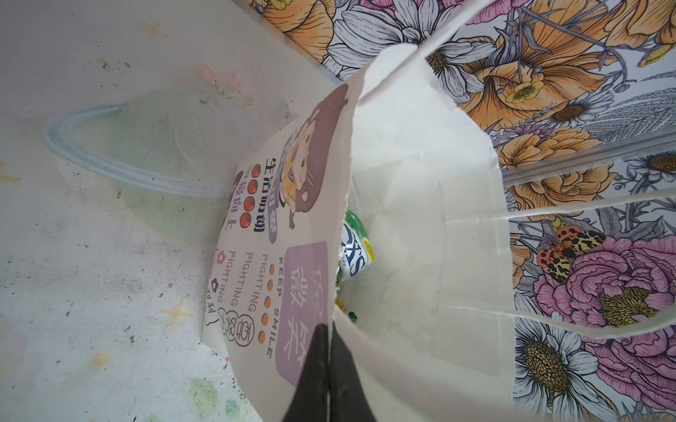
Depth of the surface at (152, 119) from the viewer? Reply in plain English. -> 280 mm or so.
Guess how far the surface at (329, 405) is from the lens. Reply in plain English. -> About 67 mm.
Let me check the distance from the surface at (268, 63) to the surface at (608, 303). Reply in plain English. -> Around 923 mm, point to point.
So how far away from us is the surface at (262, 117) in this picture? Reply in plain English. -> Depth: 375 mm.
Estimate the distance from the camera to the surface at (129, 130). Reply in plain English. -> 263 mm from the camera.
